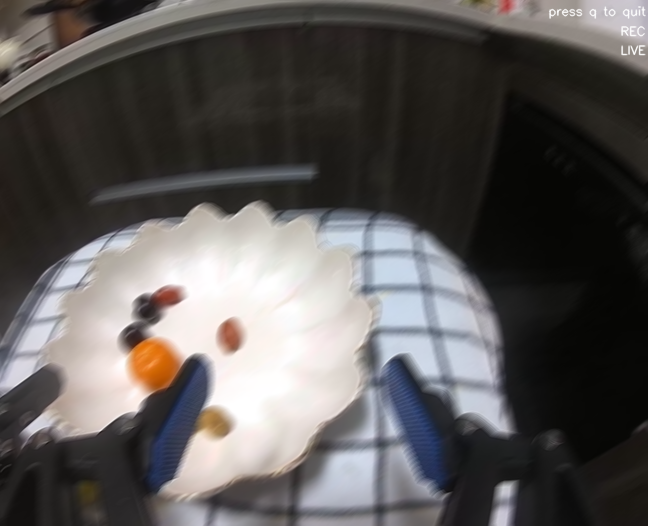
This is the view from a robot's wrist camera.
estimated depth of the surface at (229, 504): 17 cm
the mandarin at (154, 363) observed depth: 22 cm
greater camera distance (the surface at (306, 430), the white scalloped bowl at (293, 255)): The white scalloped bowl at (293, 255)
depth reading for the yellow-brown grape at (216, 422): 20 cm
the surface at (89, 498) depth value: 13 cm
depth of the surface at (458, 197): 72 cm
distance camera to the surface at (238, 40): 46 cm
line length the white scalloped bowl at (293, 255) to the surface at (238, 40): 45 cm
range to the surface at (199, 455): 19 cm
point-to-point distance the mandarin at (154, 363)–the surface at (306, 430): 13 cm
